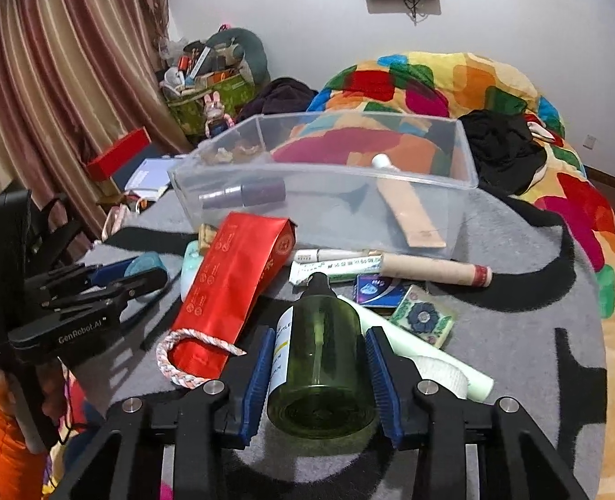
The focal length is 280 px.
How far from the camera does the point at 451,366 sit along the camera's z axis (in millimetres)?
101

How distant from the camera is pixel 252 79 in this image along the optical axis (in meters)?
1.569

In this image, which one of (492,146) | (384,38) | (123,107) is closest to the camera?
(492,146)

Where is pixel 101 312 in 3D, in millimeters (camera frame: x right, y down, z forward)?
(-127, 36, 133)

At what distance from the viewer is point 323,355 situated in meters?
0.095

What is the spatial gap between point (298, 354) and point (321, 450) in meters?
0.062

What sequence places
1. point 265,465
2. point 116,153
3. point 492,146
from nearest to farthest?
point 265,465 < point 492,146 < point 116,153

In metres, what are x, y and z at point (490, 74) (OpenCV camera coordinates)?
(0.531, -0.532, 0.571)

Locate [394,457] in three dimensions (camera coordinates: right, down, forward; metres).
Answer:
(0.042, 0.100, 0.103)

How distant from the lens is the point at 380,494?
0.089 metres

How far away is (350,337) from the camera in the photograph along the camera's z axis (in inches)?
4.18

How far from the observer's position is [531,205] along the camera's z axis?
0.683ft

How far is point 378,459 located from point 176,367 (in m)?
0.132

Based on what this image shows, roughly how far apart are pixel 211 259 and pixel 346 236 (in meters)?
0.102

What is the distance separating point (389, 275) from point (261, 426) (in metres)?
0.119

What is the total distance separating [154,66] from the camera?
151.2 cm

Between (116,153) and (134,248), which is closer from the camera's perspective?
(134,248)

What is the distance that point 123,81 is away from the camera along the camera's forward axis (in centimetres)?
125.3

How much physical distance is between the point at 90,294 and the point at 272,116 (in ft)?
0.947

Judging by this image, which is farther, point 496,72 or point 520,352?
point 496,72

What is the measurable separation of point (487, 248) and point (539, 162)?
1.522ft

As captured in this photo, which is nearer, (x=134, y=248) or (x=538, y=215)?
(x=538, y=215)

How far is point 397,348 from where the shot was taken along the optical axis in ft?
0.444
